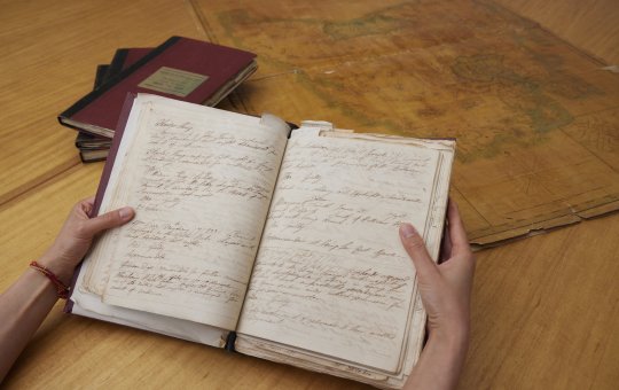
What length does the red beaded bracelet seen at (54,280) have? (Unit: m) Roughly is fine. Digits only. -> 0.06
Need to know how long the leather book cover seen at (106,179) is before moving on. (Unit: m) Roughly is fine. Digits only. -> 0.28
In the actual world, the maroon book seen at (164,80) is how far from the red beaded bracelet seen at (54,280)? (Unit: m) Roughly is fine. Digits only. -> 0.42
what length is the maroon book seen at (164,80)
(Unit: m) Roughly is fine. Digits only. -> 0.33
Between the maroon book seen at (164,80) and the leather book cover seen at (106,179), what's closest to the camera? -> leather book cover
